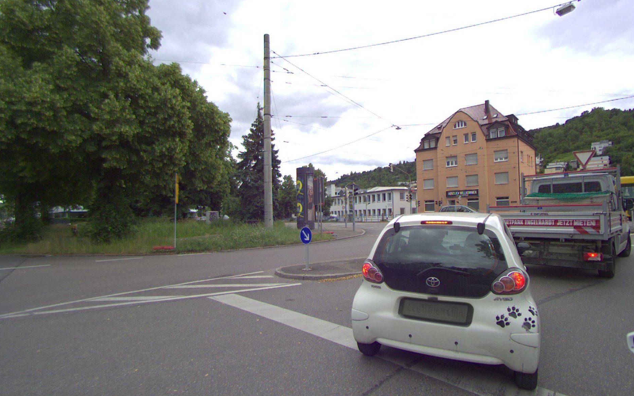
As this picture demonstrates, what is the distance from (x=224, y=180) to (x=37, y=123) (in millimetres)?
27553

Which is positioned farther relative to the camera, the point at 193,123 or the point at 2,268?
the point at 193,123

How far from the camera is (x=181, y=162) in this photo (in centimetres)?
1636

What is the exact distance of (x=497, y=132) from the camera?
4952 centimetres

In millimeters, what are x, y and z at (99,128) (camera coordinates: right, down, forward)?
(-8991, -2765, 13915)

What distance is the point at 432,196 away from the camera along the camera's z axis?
55.4m

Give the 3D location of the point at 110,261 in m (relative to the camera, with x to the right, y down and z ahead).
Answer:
(-6.69, 1.99, 10.86)

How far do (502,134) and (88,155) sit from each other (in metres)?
50.4

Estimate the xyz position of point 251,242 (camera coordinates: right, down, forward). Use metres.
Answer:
(-3.20, 2.10, 16.31)

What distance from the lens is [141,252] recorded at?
14.7 metres

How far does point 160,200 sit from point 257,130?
13197 millimetres

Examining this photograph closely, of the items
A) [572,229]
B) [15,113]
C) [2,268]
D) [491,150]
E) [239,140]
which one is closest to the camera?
[572,229]

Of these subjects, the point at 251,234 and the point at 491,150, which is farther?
the point at 491,150

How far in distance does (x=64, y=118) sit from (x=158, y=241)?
6520 mm

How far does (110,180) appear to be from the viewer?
17.3 m

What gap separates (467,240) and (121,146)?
1609 cm

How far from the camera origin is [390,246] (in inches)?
143

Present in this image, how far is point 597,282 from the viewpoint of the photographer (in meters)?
6.28

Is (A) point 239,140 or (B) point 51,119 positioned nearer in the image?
(B) point 51,119

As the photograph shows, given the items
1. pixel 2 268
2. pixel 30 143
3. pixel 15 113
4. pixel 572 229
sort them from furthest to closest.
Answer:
pixel 30 143
pixel 15 113
pixel 2 268
pixel 572 229

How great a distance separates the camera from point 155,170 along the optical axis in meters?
16.8

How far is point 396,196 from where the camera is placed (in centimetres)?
7149

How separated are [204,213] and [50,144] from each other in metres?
17.7
